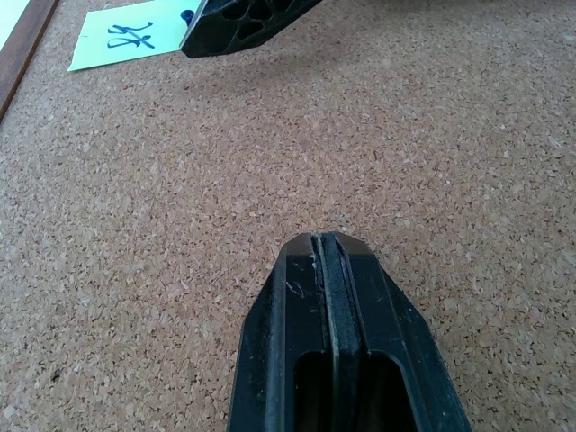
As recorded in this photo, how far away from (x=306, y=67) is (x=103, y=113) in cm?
9.0

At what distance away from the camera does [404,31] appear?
6.19 inches

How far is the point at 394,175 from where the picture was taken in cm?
12.0

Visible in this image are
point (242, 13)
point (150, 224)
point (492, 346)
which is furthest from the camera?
point (242, 13)

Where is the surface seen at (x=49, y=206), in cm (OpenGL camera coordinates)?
(-8.9, 0.5, -13.1)

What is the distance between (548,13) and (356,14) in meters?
0.082

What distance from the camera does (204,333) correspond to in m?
0.100

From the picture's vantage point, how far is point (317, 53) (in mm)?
156

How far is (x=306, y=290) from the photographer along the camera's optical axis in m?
0.068

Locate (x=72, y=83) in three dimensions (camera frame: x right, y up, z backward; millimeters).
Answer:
(-103, 65, -167)

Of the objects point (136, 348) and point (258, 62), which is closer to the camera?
point (136, 348)

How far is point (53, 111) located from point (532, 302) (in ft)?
0.646

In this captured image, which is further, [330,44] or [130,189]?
[330,44]

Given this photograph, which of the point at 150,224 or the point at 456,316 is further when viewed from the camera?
the point at 150,224

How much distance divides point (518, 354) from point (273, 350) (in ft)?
0.225

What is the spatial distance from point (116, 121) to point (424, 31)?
0.459 feet

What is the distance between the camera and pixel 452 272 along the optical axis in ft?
0.332

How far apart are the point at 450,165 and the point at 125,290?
4.47 inches

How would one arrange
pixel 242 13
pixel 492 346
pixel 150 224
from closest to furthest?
pixel 492 346
pixel 150 224
pixel 242 13

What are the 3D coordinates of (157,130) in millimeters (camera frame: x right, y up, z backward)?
(-53, 36, -144)

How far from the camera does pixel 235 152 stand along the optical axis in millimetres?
133

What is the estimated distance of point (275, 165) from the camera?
0.421 ft

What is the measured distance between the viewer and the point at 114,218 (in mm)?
125
